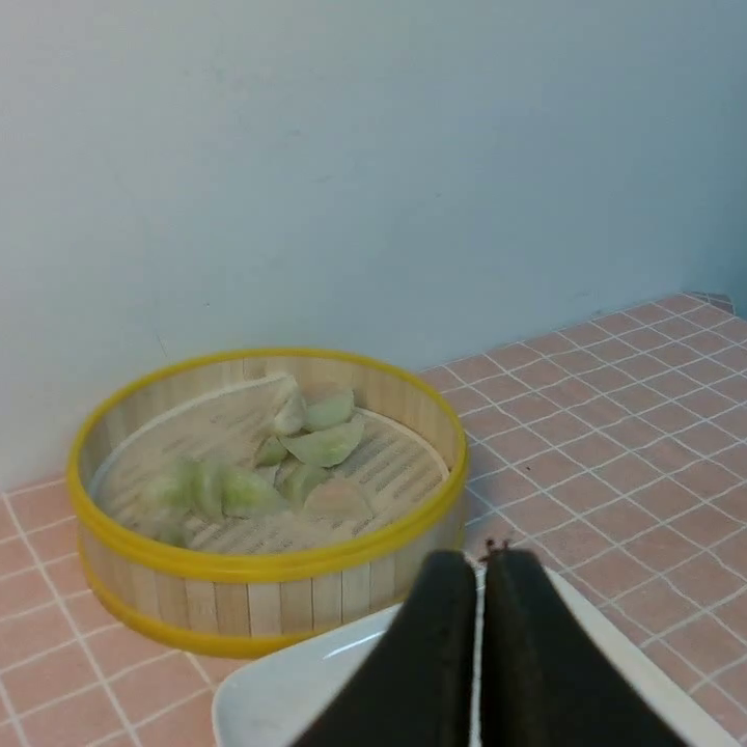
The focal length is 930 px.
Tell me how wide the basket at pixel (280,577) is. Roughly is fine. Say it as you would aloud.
twenty-four centimetres
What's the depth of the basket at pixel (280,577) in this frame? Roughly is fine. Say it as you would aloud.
fifty-three centimetres
